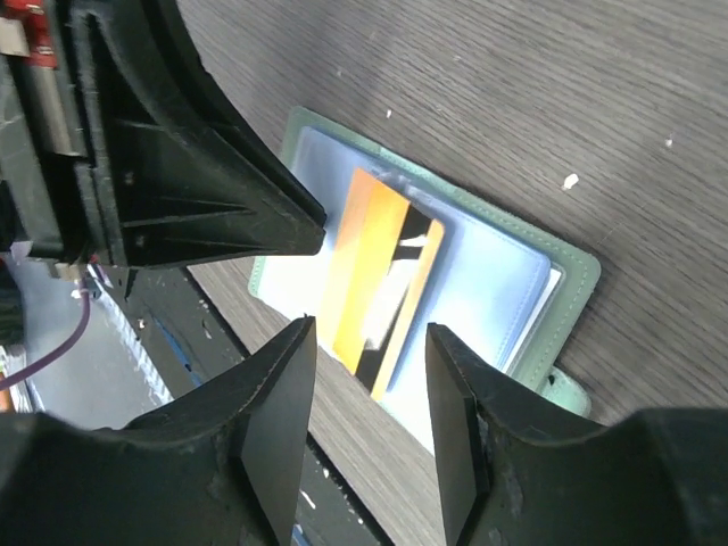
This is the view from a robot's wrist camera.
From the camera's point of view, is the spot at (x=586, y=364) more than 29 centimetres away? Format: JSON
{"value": false}
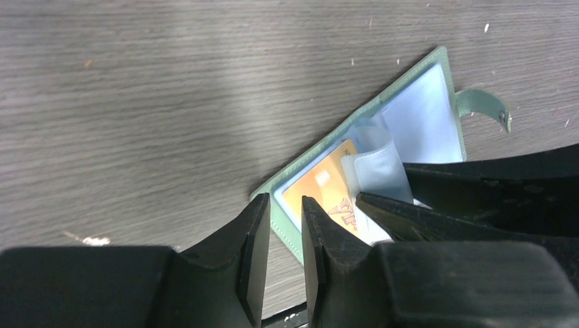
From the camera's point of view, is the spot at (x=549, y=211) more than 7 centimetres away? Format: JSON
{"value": true}
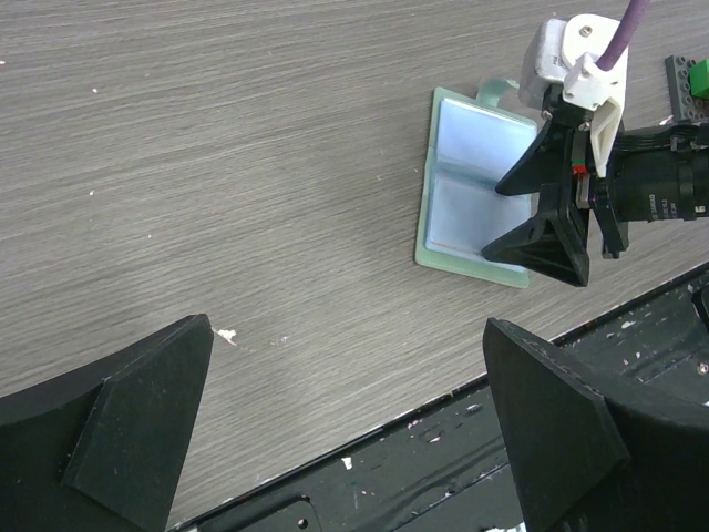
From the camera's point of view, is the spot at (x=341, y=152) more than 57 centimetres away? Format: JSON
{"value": false}
